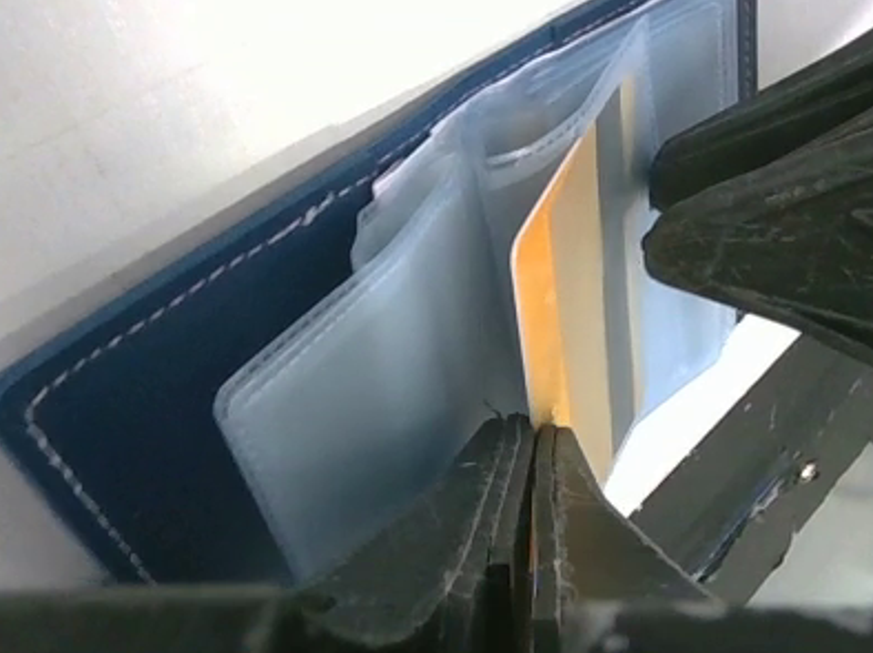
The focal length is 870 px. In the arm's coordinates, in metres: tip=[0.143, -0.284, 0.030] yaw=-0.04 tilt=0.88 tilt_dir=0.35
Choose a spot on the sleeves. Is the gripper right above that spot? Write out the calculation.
Sleeves: pixel (563, 275)
Where the gripper would land: (474, 390)
Gap right in the image ≈ 0.017 m
Gap up in the image ≈ 0.020 m
Image right, in the arm's axes = (cos(yaw), sin(yaw)) = (cos(-0.04), sin(-0.04)) = (0.999, -0.040)
Image up, in the arm's axes = (-sin(yaw), cos(yaw)) = (0.040, 0.999)
Move = gap right · image right + gap up · image up = 0.017 · (0.999, -0.040) + 0.020 · (0.040, 0.999) = (0.018, 0.019) m
New position = tip + move = (0.143, -0.284) + (0.018, 0.019) = (0.161, -0.265) m
Length of the move = √(0.018² + 0.019²) = 0.026 m
Lined up (within 0.02 m)? 0.026 ≥ 0.02, so no
